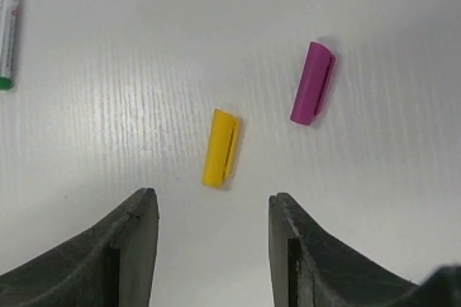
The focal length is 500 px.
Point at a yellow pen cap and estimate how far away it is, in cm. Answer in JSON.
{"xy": [221, 146], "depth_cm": 26.8}
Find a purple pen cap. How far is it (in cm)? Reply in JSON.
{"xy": [313, 81], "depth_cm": 25.4}
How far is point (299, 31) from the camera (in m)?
0.268
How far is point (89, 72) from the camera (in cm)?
31.2
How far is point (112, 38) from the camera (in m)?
0.309
